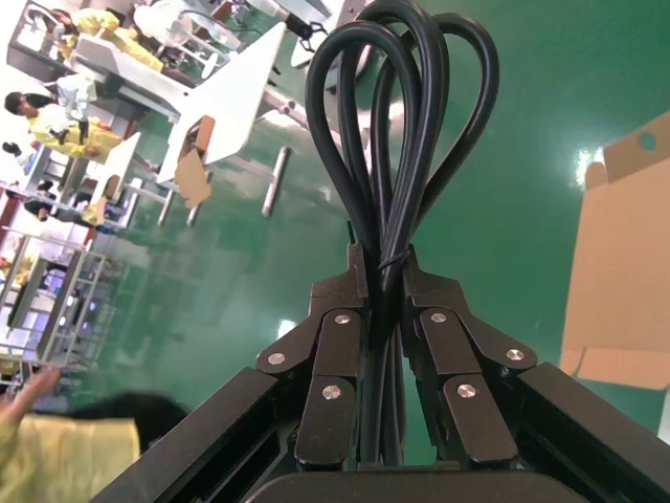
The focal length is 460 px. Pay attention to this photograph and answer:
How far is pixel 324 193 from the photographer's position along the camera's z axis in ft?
8.683

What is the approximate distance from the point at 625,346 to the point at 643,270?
8.9 cm

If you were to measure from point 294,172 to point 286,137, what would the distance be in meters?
0.360

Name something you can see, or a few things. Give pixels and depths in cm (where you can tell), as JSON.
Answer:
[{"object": "looped power cord", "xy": [400, 125]}, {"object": "box", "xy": [651, 262], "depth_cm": 49.3}]

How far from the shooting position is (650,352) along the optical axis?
0.464 m

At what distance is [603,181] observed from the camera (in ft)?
2.046

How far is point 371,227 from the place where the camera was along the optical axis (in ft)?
0.509

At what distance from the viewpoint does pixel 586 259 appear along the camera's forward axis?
2.025 ft

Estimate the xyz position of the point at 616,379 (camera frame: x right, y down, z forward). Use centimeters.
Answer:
(31.1, 14.2, 48.7)

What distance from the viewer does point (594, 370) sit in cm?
52.4

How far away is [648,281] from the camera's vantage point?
0.491 m

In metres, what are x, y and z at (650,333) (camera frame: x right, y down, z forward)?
(0.339, 0.088, 0.471)

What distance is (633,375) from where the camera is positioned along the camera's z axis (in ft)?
1.539

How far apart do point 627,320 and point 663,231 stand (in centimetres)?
10.7
